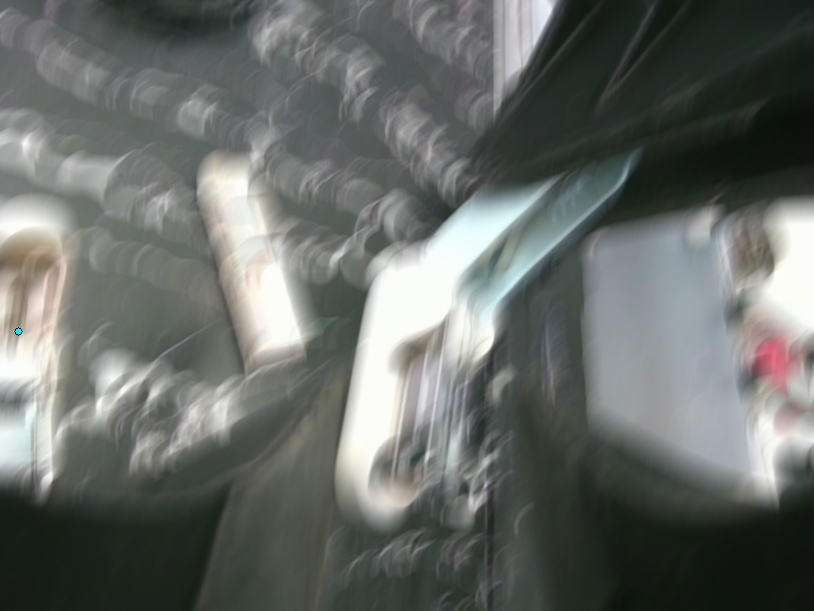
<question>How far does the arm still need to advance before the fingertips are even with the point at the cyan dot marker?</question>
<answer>39 mm</answer>
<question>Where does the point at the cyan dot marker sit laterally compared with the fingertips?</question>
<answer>Left: 151 mm</answer>
